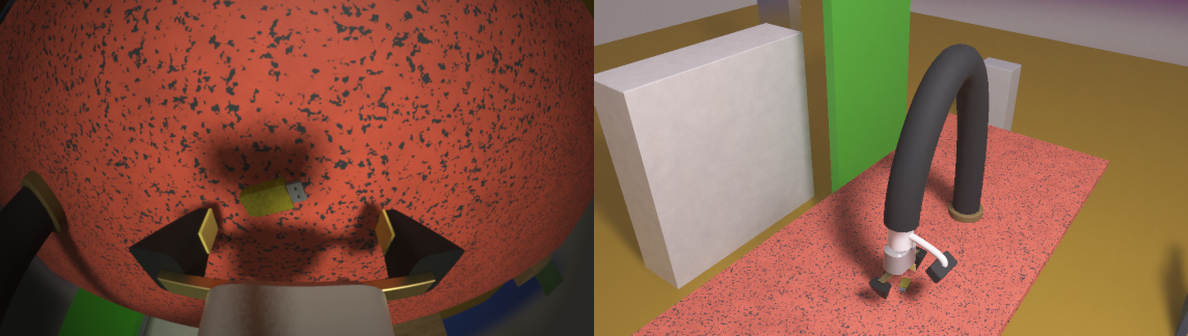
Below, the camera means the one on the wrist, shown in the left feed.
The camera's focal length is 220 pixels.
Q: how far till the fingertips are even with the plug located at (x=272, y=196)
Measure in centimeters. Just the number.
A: 1.0
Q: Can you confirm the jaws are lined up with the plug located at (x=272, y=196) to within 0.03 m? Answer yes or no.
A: yes
